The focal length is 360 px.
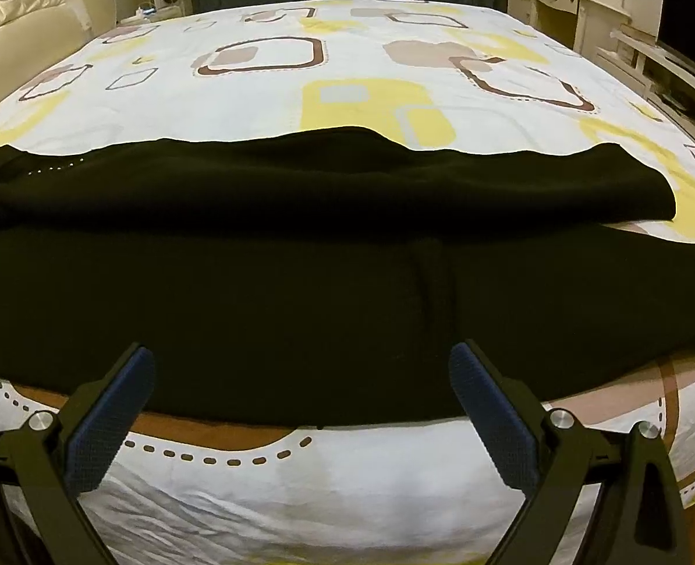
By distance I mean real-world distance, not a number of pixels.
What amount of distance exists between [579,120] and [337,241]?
442 mm

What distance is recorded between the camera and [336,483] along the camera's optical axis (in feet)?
0.503

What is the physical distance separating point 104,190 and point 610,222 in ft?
1.512

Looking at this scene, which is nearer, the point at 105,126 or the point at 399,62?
the point at 105,126

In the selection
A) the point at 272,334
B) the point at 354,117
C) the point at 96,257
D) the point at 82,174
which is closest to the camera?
the point at 272,334

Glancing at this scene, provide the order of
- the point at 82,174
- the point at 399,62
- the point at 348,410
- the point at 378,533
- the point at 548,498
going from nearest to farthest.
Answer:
the point at 548,498, the point at 378,533, the point at 348,410, the point at 82,174, the point at 399,62

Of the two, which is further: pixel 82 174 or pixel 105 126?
pixel 105 126

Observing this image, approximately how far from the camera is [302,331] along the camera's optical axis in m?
0.200

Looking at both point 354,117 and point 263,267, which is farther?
point 354,117

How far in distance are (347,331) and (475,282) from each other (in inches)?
3.57

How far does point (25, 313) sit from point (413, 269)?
0.945ft

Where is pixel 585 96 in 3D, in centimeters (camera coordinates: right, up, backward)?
(45.1, 31.4, -48.2)

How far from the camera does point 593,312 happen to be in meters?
0.211

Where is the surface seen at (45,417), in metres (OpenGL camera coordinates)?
(-0.069, -0.035, -0.058)

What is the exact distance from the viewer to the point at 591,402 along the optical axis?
17.3 centimetres

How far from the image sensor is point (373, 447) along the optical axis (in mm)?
165

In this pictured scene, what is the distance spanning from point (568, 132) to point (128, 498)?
567 millimetres

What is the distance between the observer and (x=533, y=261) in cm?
23.8

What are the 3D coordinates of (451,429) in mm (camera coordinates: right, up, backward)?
(55, -77, -170)

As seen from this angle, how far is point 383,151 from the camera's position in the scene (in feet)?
0.927

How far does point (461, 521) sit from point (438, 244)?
173 millimetres

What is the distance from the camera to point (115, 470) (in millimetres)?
143

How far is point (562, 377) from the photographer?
18.3cm
